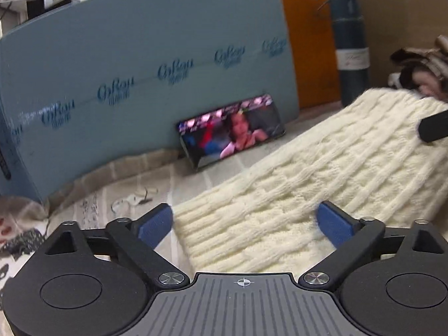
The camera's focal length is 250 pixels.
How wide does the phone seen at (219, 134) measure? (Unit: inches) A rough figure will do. 3 inches
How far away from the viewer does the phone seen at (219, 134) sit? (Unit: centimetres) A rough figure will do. 35 centimetres
